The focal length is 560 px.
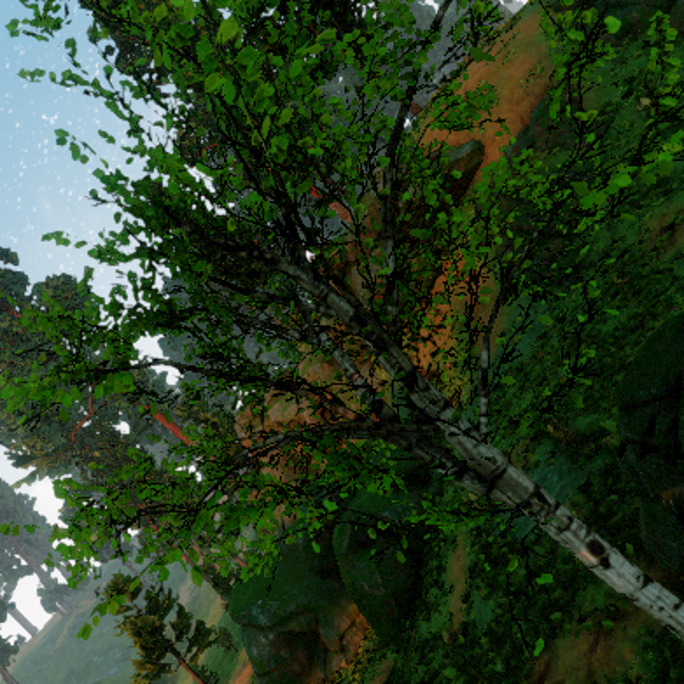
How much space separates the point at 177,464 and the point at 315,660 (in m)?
17.6

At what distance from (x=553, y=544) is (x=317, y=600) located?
12596mm

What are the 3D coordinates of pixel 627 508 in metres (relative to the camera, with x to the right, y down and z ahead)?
(4.86, 2.94, 10.35)

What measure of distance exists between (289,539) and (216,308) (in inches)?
114

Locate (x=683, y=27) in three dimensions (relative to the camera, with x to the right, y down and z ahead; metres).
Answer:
(9.07, -8.46, 17.37)

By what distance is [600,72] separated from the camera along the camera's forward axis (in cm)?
1890

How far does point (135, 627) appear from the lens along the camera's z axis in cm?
3576

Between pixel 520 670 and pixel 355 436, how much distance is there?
694 centimetres

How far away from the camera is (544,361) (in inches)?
659

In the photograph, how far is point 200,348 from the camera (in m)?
5.55

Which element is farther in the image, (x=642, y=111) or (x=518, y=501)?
(x=642, y=111)

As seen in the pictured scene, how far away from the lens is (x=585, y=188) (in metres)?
4.53

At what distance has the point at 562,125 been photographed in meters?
19.0

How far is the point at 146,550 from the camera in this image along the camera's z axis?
5.87 metres

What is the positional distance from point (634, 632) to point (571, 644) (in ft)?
4.57

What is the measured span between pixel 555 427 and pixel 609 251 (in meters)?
6.22

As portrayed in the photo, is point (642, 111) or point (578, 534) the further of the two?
point (642, 111)

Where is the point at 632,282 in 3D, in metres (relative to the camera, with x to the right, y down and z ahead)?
(7.18, -1.41, 15.47)

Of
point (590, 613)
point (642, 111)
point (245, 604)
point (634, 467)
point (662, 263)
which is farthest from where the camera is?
point (245, 604)

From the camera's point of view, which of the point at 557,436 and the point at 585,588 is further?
the point at 557,436

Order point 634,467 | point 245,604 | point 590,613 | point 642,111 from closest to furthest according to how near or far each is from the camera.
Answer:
1. point 634,467
2. point 590,613
3. point 642,111
4. point 245,604

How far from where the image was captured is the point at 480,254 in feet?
21.7

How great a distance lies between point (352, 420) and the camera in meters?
6.20
